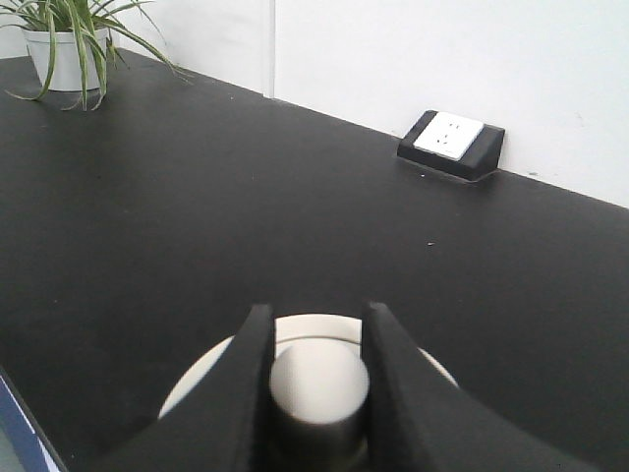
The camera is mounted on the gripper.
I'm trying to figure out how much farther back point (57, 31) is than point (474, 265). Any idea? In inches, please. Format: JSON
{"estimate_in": 19.4}

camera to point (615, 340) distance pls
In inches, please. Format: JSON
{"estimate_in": 18.3}

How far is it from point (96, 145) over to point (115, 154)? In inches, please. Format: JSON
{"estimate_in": 2.5}

